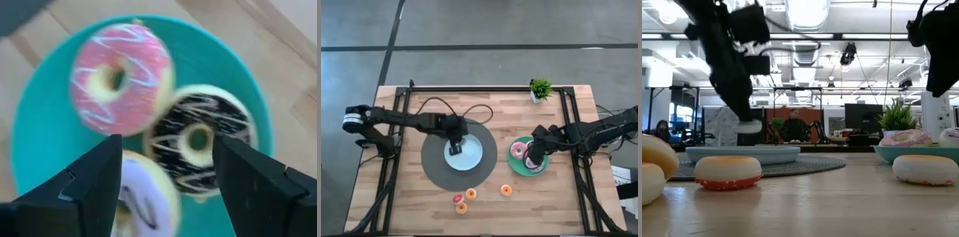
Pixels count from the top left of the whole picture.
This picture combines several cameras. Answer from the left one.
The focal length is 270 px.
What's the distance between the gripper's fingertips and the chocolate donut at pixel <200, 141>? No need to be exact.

9cm

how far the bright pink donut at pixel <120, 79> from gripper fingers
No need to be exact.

10cm

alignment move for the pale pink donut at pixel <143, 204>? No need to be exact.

left 1cm, then down 6cm

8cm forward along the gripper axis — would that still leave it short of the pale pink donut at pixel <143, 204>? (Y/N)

N

